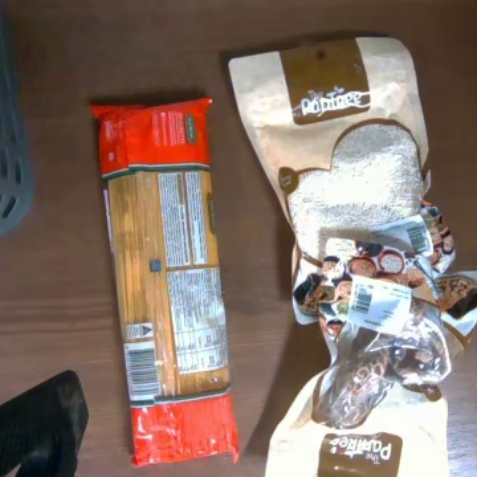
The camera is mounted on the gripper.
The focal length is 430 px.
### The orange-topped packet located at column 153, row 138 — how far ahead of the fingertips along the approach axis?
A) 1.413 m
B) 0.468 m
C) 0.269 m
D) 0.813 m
C

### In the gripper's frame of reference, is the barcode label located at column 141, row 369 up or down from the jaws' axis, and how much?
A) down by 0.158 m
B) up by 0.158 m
A

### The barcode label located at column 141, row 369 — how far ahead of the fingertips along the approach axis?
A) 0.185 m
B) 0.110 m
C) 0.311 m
A

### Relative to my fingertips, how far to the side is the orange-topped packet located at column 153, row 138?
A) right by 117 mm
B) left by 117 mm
B

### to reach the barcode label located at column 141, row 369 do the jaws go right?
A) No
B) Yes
A

